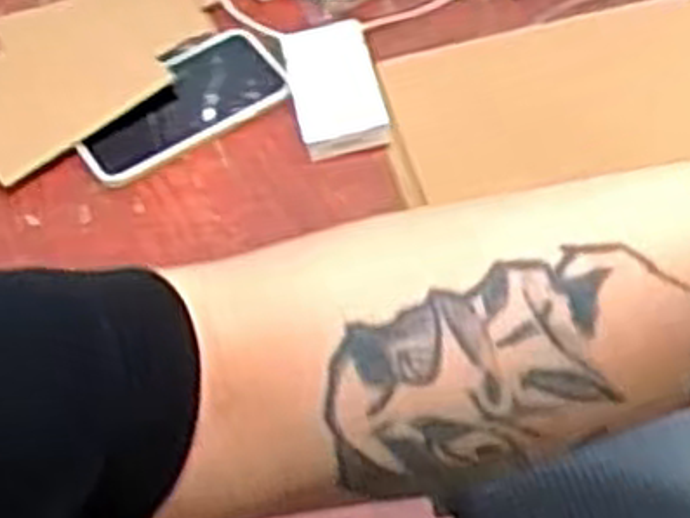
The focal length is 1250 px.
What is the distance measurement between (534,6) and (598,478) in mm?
570

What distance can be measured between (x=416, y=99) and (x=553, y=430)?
642 millimetres

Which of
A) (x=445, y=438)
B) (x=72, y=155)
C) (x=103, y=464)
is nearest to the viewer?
(x=103, y=464)

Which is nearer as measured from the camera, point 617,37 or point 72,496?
point 72,496

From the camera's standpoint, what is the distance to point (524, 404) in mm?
322

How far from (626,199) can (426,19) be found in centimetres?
65.2

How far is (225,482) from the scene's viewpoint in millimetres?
344

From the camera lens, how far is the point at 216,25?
3.156 feet

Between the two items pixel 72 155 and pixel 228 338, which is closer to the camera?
pixel 228 338

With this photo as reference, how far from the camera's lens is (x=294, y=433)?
33.6 centimetres

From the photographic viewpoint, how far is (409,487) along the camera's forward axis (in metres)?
0.350

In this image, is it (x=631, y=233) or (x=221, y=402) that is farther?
(x=221, y=402)

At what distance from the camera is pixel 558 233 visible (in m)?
0.314

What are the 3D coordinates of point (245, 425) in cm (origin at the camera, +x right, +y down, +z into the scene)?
(-2.7, 4.4, 33.8)

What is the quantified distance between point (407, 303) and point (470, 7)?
663 millimetres

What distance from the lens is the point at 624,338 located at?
1.007ft

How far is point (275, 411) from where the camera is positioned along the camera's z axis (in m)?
0.336

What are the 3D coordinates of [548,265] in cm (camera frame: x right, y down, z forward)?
(5.1, 0.1, 31.3)

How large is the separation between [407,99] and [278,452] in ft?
2.088

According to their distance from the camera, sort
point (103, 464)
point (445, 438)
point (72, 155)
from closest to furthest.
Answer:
point (103, 464) < point (445, 438) < point (72, 155)

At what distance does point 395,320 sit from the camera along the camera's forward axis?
322mm

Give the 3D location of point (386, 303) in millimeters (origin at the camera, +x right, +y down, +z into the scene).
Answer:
(11, 11, 326)
